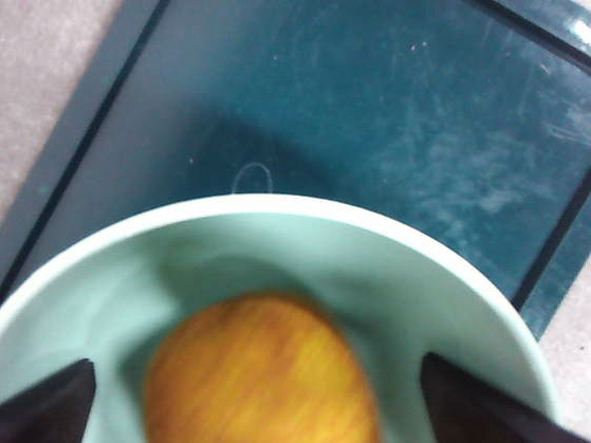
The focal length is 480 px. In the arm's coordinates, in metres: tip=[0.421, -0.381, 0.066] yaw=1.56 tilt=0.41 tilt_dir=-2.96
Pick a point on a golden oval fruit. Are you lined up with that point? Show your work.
Golden oval fruit: pixel (263, 406)
Going straight down, the gripper lands at: (264, 369)
Offset right in the picture ≈ 0.001 m
Offset up in the picture ≈ -0.005 m
Picture right, in the arm's axes = (cos(yaw), sin(yaw)) = (cos(1.56), sin(1.56)) = (0.011, 1.000)
Picture up, in the arm's axes = (-sin(yaw), cos(yaw)) = (-1.000, 0.011)
Move = offset right × picture right + offset up × picture up = 0.001 × (0.011, 1.000) + (-0.005) × (-1.000, 0.011) = (0.005, 0.001) m
New position = tip + move = (0.421, -0.381) + (0.005, 0.001) = (0.426, -0.380) m
Distance to move = √(0.005² + 0.001²) = 0.005 m
Lined up (within 0.02 m)? 0.005 < 0.02, so yes
